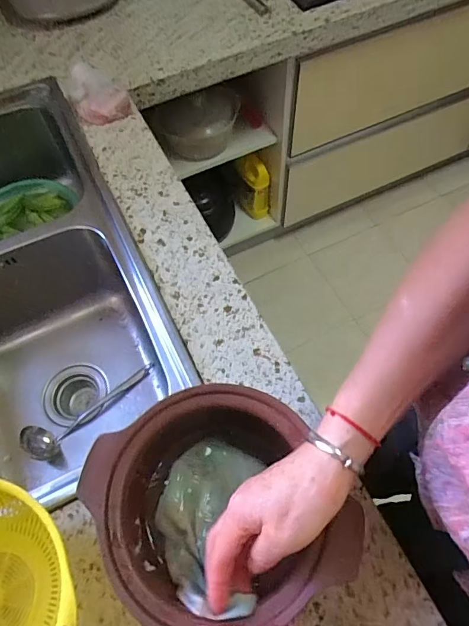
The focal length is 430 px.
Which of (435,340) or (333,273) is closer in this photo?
(435,340)

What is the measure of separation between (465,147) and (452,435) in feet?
5.490

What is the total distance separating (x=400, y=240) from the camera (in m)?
1.617

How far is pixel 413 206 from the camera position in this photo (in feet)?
5.206

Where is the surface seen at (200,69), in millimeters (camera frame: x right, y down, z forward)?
(-66, -472, 825)

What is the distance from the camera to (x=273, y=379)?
0.530 meters

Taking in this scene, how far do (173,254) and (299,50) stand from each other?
58.9 cm

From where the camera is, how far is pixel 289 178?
4.406 feet

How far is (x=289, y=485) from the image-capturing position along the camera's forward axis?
28.5cm

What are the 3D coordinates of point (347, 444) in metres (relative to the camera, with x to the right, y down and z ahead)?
(0.076, 0.088, 0.285)

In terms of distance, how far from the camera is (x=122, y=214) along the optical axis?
2.163 feet

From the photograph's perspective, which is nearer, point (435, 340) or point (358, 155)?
point (435, 340)

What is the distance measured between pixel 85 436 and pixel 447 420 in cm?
60.4

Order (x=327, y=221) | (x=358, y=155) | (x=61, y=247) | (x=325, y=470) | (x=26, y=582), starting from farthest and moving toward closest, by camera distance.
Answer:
(x=327, y=221), (x=358, y=155), (x=61, y=247), (x=26, y=582), (x=325, y=470)

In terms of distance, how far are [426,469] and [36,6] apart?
1050 millimetres

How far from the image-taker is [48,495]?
1.569 feet

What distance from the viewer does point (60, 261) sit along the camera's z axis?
760 millimetres

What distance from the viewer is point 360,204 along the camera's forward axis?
5.086ft

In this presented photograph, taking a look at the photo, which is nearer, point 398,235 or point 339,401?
point 339,401

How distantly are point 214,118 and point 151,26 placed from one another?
0.224m

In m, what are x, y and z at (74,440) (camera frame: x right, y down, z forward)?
(-0.270, 0.215, 0.718)

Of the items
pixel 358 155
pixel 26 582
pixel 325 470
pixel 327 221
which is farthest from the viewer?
pixel 327 221

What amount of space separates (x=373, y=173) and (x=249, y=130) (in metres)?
0.554
